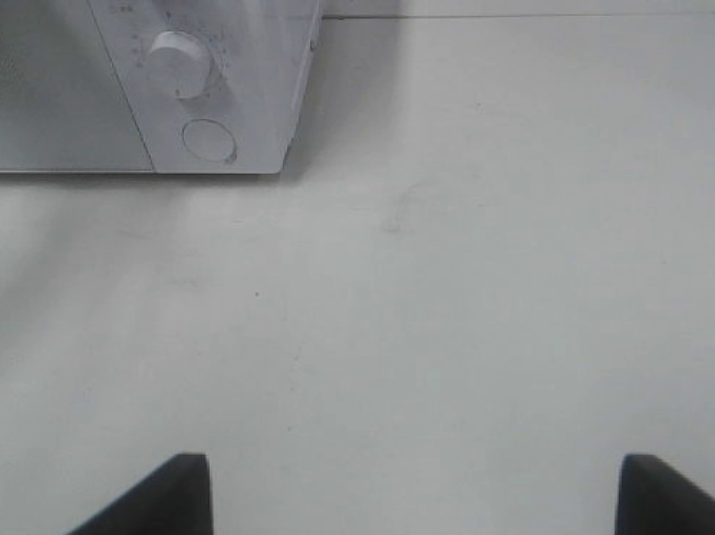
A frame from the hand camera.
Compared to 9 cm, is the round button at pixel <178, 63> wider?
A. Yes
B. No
B. No
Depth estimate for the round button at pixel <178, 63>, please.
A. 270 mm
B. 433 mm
B. 433 mm
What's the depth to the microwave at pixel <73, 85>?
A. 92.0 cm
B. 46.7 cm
B. 46.7 cm
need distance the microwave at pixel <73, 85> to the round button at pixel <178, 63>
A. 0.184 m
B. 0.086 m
B. 0.086 m
